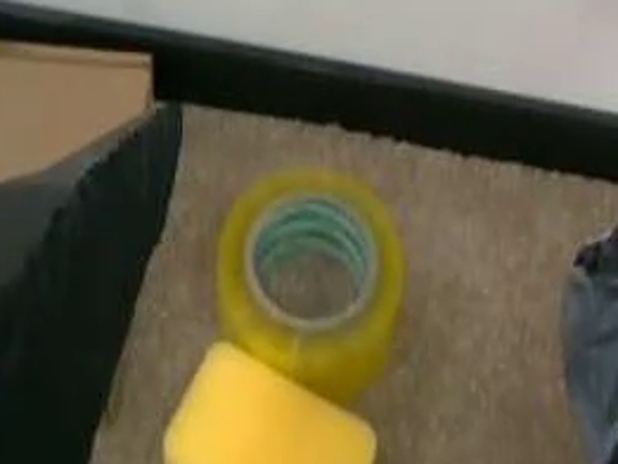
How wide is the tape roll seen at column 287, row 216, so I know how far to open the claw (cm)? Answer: 12.1 centimeters
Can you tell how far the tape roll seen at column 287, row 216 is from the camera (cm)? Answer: 52.8 centimeters
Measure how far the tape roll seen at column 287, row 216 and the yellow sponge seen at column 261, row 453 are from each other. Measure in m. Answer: 0.128 meters
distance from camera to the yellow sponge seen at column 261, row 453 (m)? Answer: 0.442 meters
